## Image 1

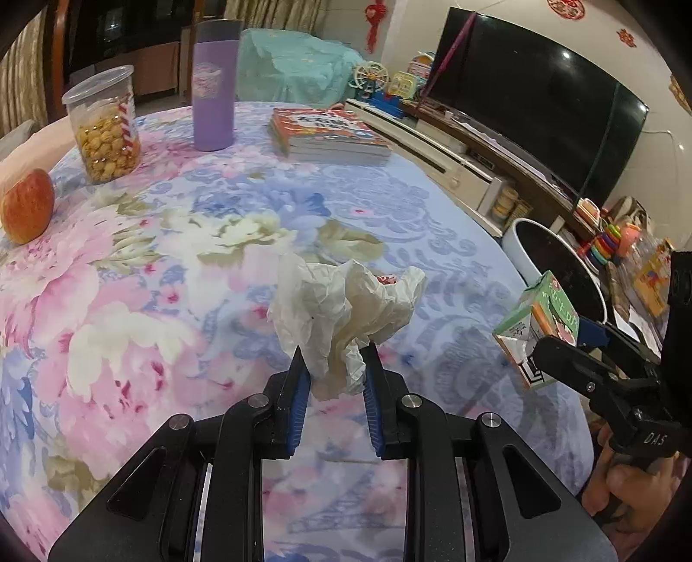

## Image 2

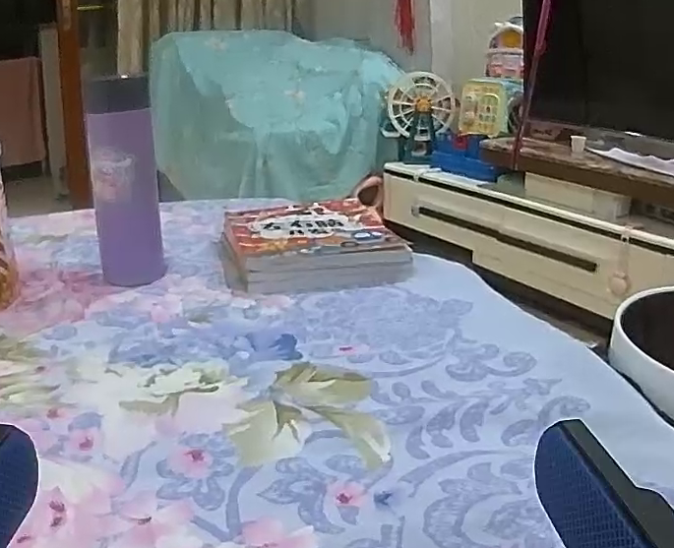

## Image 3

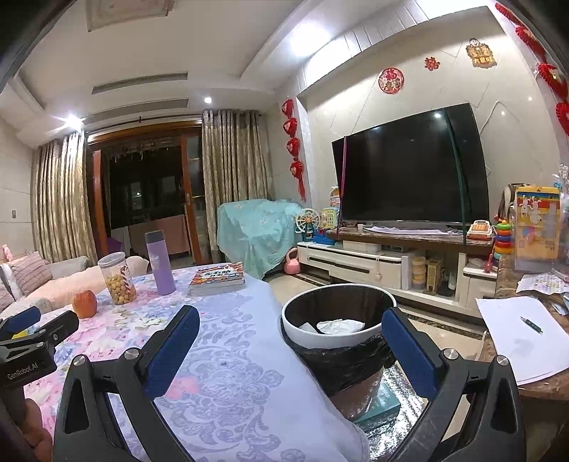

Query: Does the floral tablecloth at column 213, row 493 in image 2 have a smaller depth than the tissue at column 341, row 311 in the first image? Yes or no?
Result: No.
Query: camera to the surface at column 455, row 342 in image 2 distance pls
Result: 42.1 centimeters.
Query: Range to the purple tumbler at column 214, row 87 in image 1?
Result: 24.1 centimeters.
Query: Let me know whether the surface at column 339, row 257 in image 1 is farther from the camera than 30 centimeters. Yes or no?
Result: No.
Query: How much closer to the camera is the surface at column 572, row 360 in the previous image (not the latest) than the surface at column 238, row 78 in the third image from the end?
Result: 113.9 centimeters.
